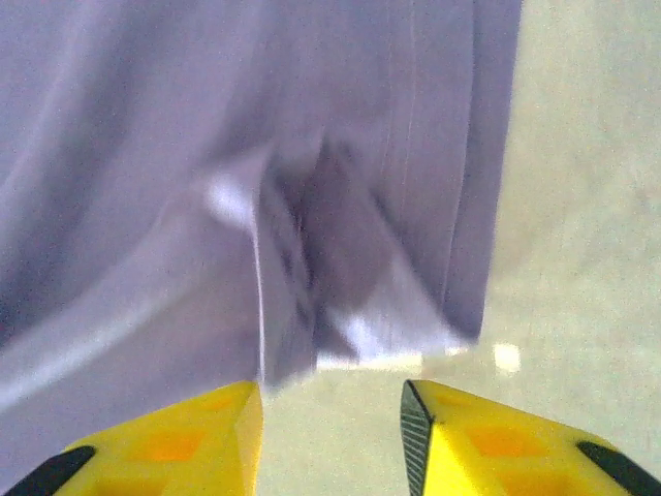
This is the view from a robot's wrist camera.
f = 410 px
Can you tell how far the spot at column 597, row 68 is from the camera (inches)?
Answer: Approx. 3.8 in
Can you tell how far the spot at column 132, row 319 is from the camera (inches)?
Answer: Approx. 5.6 in
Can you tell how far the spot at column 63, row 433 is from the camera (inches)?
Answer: Approx. 6.6 in
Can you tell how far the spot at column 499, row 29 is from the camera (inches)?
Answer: Approx. 3.9 in
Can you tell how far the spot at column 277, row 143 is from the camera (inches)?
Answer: Approx. 4.6 in
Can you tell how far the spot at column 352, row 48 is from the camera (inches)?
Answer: Approx. 4.2 in
